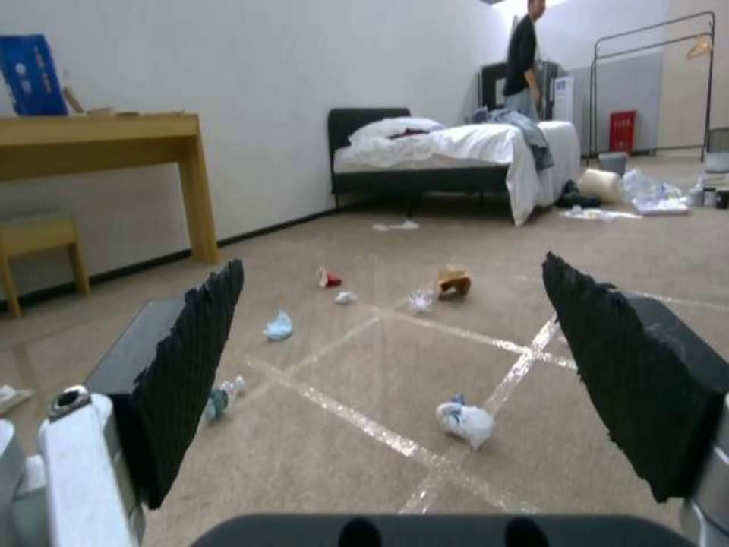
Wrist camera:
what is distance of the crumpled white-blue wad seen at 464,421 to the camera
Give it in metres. Roughly 0.86m
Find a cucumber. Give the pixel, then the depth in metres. No cucumber visible
